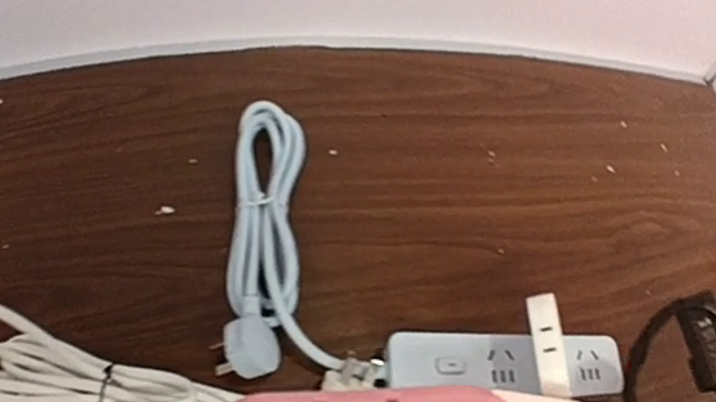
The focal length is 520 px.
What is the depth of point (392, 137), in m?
0.428
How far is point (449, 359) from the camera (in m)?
0.316
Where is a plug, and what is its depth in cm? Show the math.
Location: (251, 347)
Edge pixels: (246, 378), (253, 315)
Size in pixels = sqrt((253 - 246)^2 + (378 - 315)^2) = 63 px
Actual size ≈ 3.7 cm
Distance = focal length * actual size / size in pixels = 520 * 3.7 / 63 = 30.5 cm
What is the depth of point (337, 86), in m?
0.445
